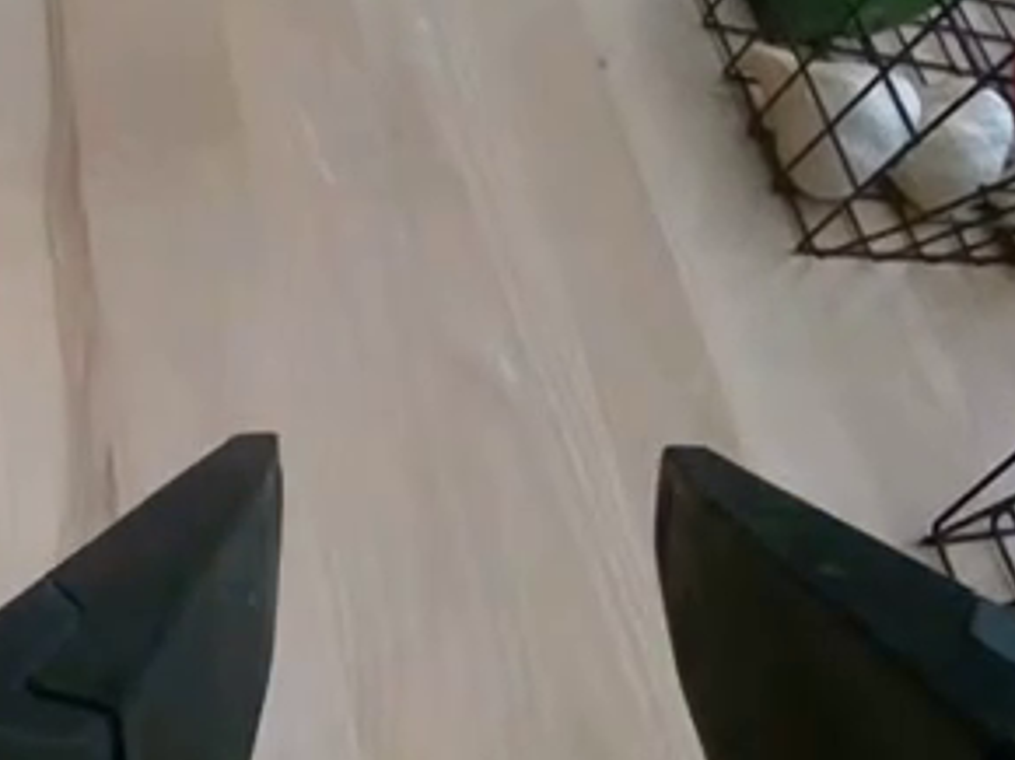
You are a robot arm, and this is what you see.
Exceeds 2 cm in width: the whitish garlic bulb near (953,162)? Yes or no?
yes

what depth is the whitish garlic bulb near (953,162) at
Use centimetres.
39.6

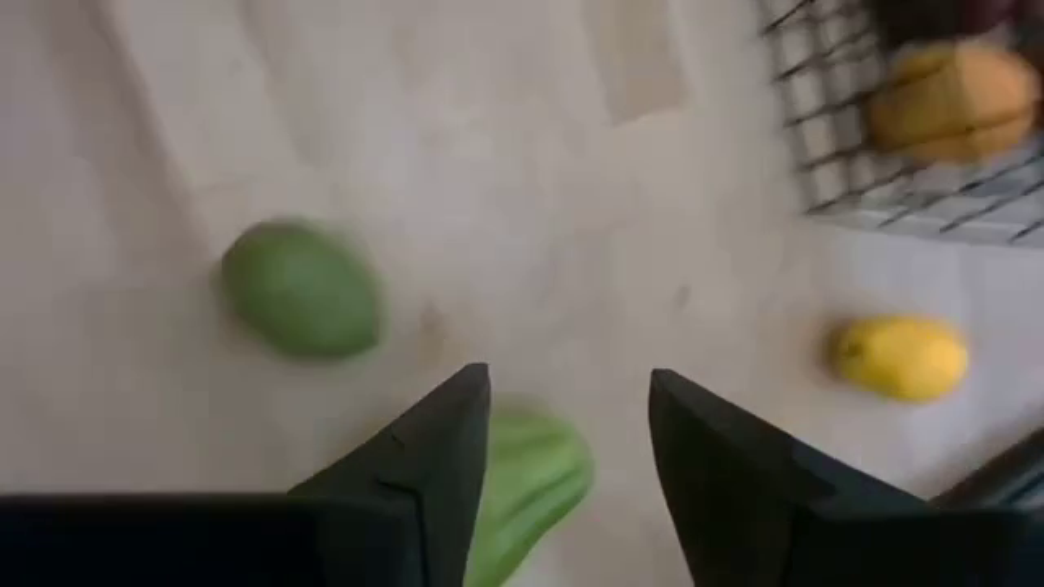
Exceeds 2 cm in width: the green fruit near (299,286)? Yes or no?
yes

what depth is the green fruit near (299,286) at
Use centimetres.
17.7

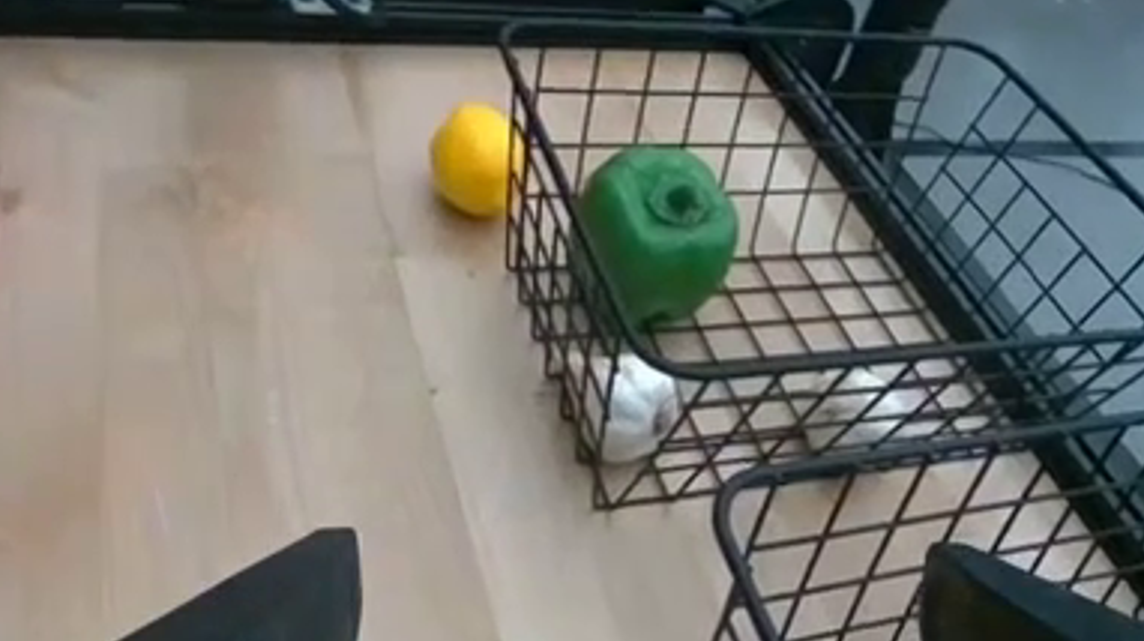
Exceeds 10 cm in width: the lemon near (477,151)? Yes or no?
no

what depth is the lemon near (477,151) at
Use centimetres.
51.0

